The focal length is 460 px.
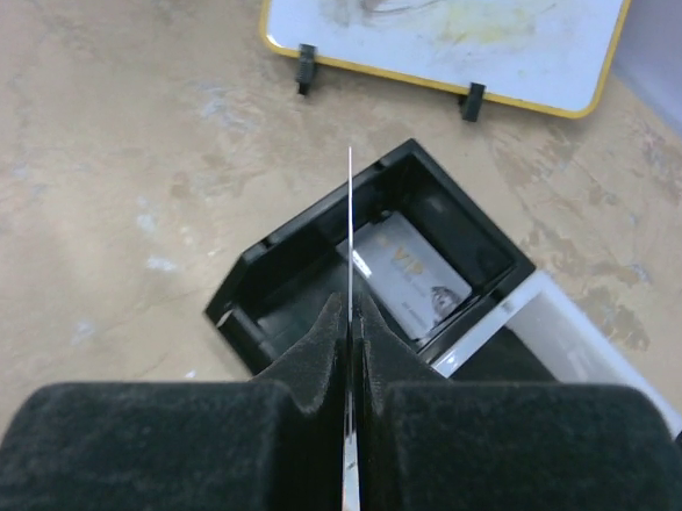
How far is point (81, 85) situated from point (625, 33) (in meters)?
0.513

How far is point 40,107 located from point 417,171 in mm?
323

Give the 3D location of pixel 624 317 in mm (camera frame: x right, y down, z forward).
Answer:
(228, 50, 357)

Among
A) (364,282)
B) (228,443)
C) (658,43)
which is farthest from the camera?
(658,43)

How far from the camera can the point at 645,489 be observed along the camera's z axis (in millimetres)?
29

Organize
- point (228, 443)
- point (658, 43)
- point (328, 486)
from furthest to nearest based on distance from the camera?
point (658, 43) → point (328, 486) → point (228, 443)

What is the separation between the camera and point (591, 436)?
0.103 feet

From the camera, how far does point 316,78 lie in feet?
1.362

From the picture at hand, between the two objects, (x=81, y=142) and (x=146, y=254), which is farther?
(x=81, y=142)

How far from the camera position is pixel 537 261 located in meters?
0.368

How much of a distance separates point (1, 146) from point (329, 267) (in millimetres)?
284

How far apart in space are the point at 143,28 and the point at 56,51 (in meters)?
0.078

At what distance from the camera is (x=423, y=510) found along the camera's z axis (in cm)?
2.9

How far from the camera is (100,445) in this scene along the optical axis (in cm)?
3.2

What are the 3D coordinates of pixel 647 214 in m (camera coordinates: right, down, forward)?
(0.270, -0.036, 0.389)

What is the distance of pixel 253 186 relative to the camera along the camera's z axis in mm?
375

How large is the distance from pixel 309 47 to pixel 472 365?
0.283 meters

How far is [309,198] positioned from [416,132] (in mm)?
114

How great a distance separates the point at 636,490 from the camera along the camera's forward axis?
0.029m

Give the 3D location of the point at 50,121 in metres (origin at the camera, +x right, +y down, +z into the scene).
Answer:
(-0.243, -0.112, 0.384)

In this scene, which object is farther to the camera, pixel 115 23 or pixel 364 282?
pixel 115 23

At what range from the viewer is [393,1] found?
38.0 centimetres

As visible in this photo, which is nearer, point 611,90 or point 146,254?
point 146,254
